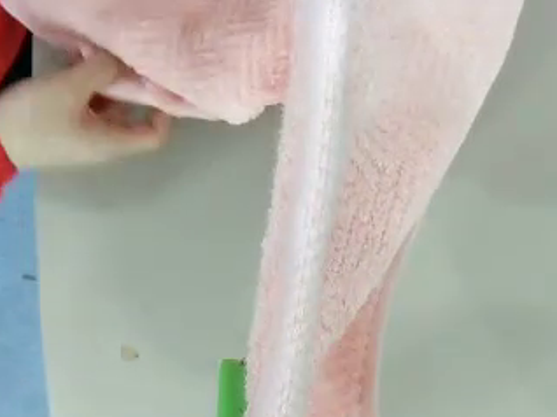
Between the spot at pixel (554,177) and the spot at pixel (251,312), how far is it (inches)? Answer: About 10.7 in apart.
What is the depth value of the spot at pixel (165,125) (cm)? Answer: Looks like 46.8 cm.
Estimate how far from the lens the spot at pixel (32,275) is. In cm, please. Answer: 168.7 cm, roughly.
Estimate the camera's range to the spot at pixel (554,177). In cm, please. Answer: About 44.9 cm.
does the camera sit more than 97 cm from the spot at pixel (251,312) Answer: No.
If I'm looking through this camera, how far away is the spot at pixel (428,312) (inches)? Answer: 19.6 in or so.
